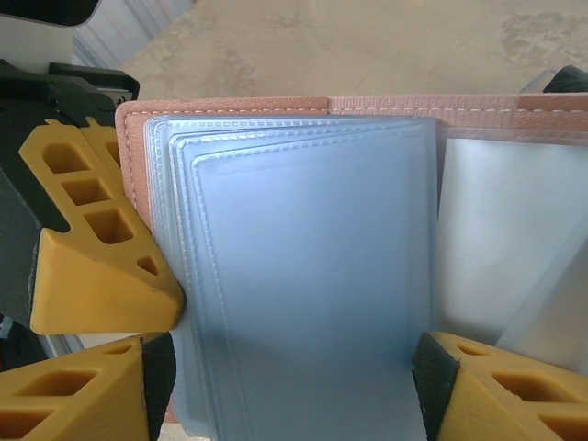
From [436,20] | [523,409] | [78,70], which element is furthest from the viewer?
[436,20]

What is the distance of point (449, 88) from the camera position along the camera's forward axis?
378 millimetres

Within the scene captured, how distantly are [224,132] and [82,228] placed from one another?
0.142ft

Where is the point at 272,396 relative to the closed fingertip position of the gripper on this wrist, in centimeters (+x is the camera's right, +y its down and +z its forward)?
(-0.6, 1.4, 0.2)

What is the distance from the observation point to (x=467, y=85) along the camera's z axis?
37.4 cm

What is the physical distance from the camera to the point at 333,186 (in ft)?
0.278

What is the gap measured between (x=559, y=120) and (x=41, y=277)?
4.92 inches

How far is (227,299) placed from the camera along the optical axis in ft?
0.293

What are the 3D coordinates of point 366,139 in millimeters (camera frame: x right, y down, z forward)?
(17, -18, 84)

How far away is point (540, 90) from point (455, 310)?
0.877 feet

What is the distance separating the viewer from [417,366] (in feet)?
0.309

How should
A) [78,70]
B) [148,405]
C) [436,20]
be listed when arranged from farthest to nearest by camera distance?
[436,20] → [78,70] → [148,405]

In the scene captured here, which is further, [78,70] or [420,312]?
[78,70]

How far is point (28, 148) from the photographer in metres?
0.092

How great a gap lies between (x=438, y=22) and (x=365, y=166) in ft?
1.436

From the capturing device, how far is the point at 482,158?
8.6 centimetres

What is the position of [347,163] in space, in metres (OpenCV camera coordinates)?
(0.013, -0.013, 0.084)

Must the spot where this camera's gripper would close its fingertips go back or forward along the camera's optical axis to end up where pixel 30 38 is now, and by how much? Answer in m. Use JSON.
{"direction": "forward", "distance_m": 0.024}

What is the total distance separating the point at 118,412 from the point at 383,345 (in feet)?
0.209

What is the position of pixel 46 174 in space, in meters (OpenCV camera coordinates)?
(-0.062, -0.011, 0.091)

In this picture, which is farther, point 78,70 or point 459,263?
point 78,70

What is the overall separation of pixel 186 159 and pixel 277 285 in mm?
37

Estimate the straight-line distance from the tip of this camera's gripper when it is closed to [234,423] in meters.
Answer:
0.027

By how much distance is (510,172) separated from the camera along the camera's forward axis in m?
0.083

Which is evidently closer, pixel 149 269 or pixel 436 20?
pixel 149 269

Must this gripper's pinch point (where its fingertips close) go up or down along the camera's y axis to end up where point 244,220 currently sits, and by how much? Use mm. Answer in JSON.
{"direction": "up", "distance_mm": 33}

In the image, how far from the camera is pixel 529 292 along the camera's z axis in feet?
0.273
